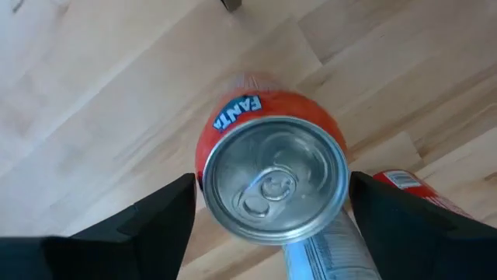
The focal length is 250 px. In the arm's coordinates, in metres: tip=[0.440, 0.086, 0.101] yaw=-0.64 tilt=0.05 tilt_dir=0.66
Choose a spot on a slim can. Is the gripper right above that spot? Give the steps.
Slim can: pixel (272, 168)
Where the gripper would land: (273, 185)
Error right in the picture: about -0.002 m
Error up in the picture: about 0.014 m
Picture right, in the arm's axes = (cos(yaw), sin(yaw)) = (cos(-0.64), sin(-0.64)) = (0.802, -0.597)
Picture up, in the arm's axes = (-sin(yaw), cos(yaw)) = (0.597, 0.802)
Move = error right * picture right + error up * picture up = -0.002 * (0.802, -0.597) + 0.014 * (0.597, 0.802) = (0.007, 0.012) m
Target = tip + move = (0.440, 0.086) + (0.007, 0.012) = (0.447, 0.098) m
Distance to move = sqrt(0.007^2 + 0.012^2) = 0.014 m
Lined up (within 0.02 m)? 0.014 < 0.02, so yes
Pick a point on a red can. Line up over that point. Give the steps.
Red can: pixel (399, 178)
Where the gripper would land: (273, 185)
Error right in the picture: about 0.116 m
Error up in the picture: about -0.041 m (measured parallel to the ground, though from here the point appears above the landing spot)
Picture right, in the arm's axes = (cos(yaw), sin(yaw)) = (cos(-0.64), sin(-0.64)) = (0.802, -0.597)
Picture up, in the arm's axes = (-sin(yaw), cos(yaw)) = (0.597, 0.802)
Move = error right * picture right + error up * picture up = 0.116 * (0.802, -0.597) + (-0.041) * (0.597, 0.802) = (0.069, -0.102) m
Target = tip + move = (0.440, 0.086) + (0.069, -0.102) = (0.509, -0.016) m
Distance to move = sqrt(0.069^2 + (-0.102)^2) = 0.123 m
Lined up to begin with (within 0.02 m)? 0.123 >= 0.02, so no
